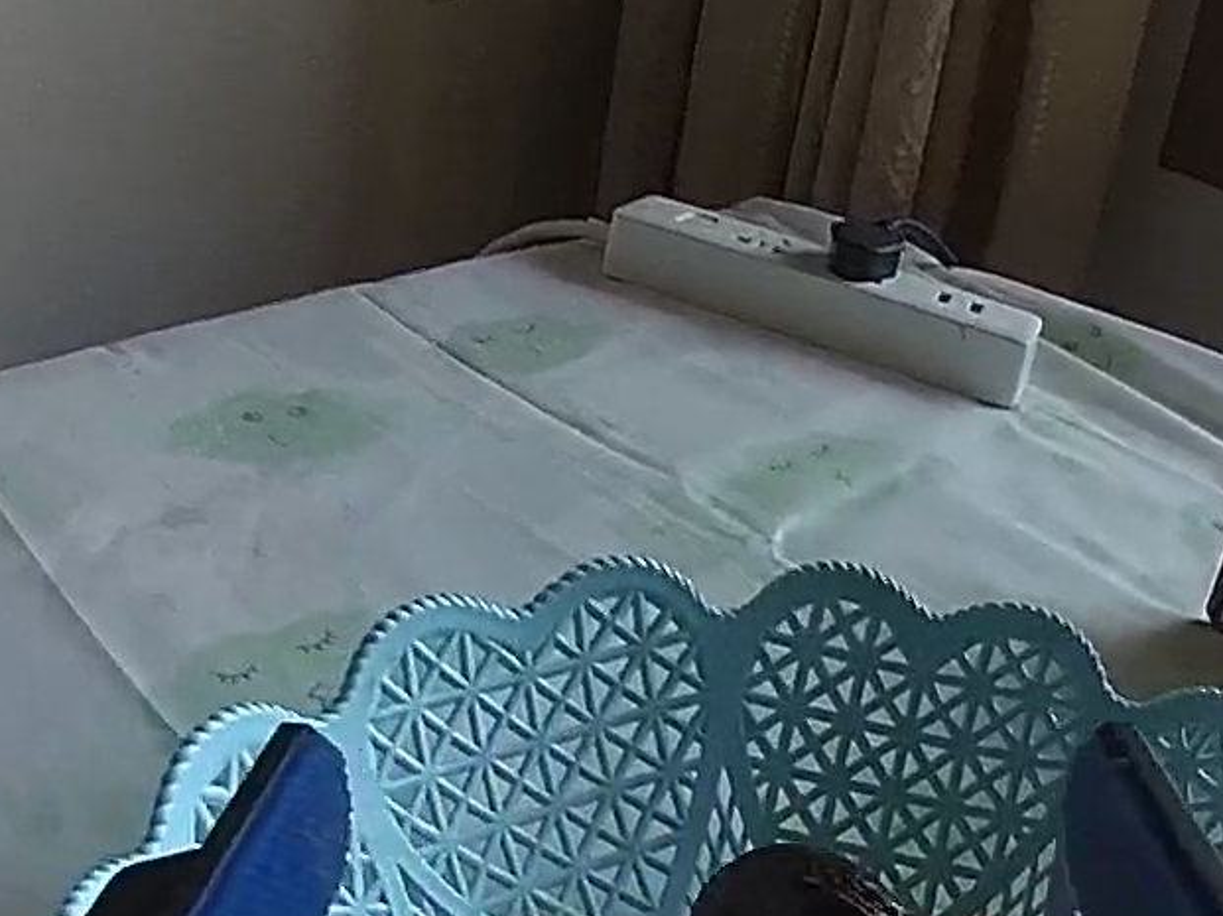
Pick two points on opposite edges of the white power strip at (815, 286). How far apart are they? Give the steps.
Actual span ≈ 18.8 cm
Edge pixels: (613, 219), (1033, 359)
Span in the image = √((1033 − 613)² + (359 − 219)²) = 443 px
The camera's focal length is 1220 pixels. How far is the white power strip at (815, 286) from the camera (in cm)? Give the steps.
Distance from the camera = focal length × actual span / span in the image = 1220 × 18.8 / 443 = 51.8 cm
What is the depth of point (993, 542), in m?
0.375
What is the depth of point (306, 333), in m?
0.417
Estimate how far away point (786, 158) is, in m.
0.828
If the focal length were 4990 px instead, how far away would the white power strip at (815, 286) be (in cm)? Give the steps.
Distance from the camera = focal length × actual span / span in the image = 4990 × 18.8 / 443 = 211.8 cm
